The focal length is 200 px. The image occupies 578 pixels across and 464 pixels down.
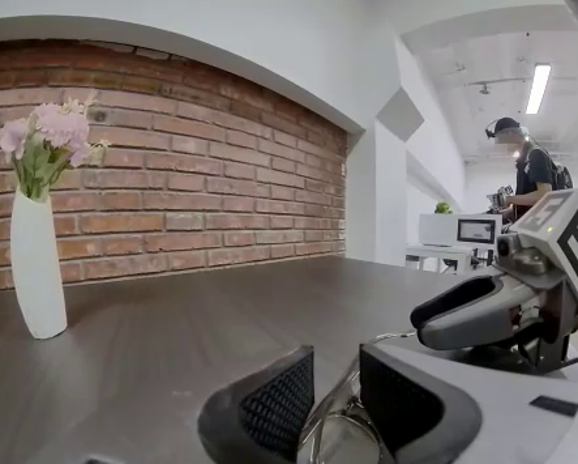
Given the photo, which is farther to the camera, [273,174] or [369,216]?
[369,216]

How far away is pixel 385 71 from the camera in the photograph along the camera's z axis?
0.840 metres

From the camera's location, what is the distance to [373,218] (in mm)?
954

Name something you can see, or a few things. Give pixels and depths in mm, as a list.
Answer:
- brick wall [179, 158]: 594 mm

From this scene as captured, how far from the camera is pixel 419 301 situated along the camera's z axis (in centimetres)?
29.6

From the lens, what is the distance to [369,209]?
97.2cm

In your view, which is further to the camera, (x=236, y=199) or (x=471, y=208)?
(x=471, y=208)

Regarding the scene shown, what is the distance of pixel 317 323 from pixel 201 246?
0.508 m

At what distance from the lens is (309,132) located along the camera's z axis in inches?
35.91

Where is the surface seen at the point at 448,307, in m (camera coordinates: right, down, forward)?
(0.163, 0.080, 0.153)

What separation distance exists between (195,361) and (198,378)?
24mm

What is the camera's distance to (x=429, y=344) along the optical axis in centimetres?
12.0

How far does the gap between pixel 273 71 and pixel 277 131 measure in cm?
24.0

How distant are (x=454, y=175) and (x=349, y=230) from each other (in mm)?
3130

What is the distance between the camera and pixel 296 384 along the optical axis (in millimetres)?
81

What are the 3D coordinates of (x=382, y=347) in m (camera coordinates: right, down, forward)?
(0.048, 0.063, 0.087)

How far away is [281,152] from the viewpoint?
82.1 cm

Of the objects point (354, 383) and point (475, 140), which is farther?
point (475, 140)
